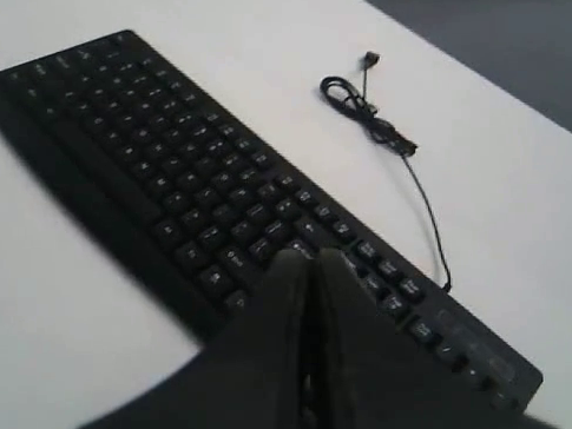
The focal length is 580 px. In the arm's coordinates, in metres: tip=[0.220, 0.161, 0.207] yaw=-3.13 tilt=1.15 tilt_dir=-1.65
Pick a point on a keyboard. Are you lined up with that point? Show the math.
Keyboard: pixel (168, 180)
Spot straight below the gripper: below the image
Error right in the image ≈ -0.048 m
Error up in the image ≈ 0.221 m
Image right, in the arm's axes = (cos(yaw), sin(yaw)) = (cos(-3.13), sin(-3.13)) = (-1.000, -0.012)
Image up, in the arm's axes = (-sin(yaw), cos(yaw)) = (0.012, -1.000)
Move = error right * image right + error up * image up = -0.048 * (-1.000, -0.012) + 0.221 * (0.012, -1.000) = (0.051, -0.220) m
New position = tip + move = (0.220, 0.161) + (0.051, -0.220) = (0.271, -0.059) m
Distance to move = sqrt(0.051^2 + (-0.220)^2) = 0.226 m
Lined up (within 0.02 m)? 0.226 >= 0.02, so no
